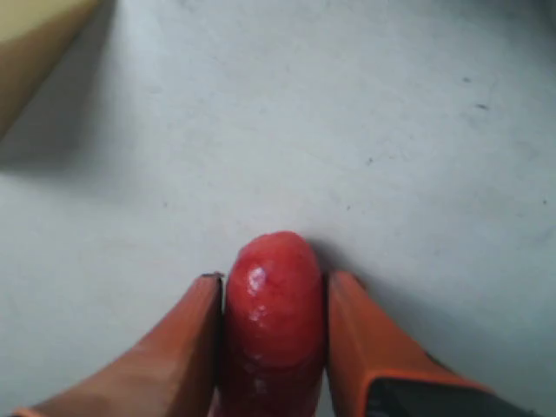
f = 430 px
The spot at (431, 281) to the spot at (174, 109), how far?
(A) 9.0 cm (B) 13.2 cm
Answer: (A) 9.0 cm
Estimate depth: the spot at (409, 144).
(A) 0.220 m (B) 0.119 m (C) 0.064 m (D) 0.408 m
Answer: (B) 0.119 m
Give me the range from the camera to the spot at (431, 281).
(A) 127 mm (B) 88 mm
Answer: (A) 127 mm
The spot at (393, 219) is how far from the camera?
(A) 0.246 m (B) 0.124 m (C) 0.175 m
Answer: (B) 0.124 m
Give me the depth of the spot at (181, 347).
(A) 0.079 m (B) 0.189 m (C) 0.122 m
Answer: (A) 0.079 m
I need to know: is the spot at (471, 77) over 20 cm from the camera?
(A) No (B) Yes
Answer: (A) No
